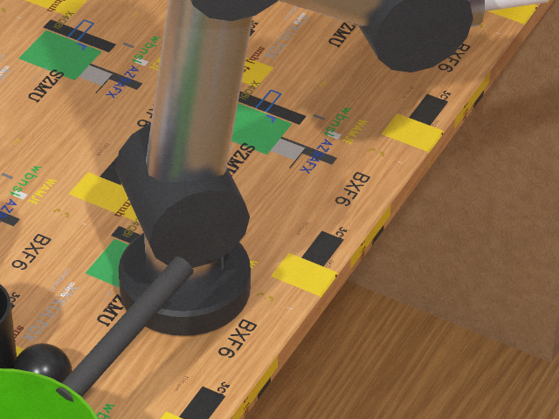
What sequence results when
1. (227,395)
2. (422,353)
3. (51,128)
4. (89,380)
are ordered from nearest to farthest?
(89,380)
(227,395)
(51,128)
(422,353)

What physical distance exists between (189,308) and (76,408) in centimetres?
21.3

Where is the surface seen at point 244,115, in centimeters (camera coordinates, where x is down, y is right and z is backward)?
(-10.1, -3.7, -248.2)

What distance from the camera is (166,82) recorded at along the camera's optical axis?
2087 mm

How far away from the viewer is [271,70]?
253.5 cm

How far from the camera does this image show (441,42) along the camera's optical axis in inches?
85.24

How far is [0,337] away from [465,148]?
1.094 metres

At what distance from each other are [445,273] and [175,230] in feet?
3.816

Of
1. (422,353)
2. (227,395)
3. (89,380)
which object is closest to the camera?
(89,380)

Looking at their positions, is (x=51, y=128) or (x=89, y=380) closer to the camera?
(x=89, y=380)

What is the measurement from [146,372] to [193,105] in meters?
0.290

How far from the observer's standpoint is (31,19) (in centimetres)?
259.4

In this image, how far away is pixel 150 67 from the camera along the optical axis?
2.537 meters

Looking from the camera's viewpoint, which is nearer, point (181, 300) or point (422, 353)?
point (181, 300)

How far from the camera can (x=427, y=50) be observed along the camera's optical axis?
2166 millimetres

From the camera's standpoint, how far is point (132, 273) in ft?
7.436

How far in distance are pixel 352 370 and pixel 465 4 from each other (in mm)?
1199

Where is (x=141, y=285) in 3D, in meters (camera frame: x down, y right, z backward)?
(0.074, -0.134, -2.256)

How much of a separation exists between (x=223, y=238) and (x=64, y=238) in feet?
0.759

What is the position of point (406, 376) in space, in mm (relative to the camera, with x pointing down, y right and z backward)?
(236, 179, -3257)

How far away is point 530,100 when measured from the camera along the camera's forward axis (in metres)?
2.973

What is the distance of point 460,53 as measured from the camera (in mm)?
2556

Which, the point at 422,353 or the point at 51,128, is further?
the point at 422,353
